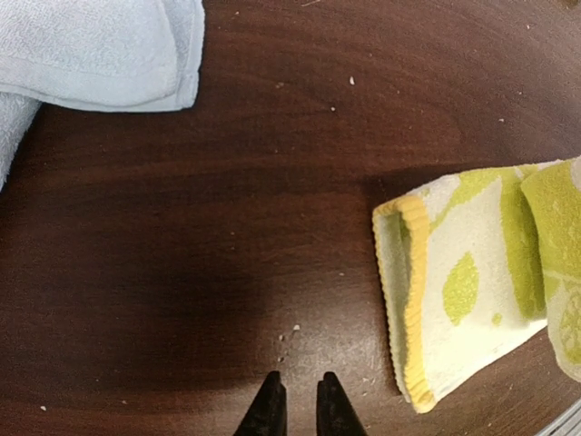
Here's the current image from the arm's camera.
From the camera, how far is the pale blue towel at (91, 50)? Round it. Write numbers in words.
Nine centimetres
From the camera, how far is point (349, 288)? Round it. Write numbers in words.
Fourteen centimetres
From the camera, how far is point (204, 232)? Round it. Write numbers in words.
Thirteen centimetres
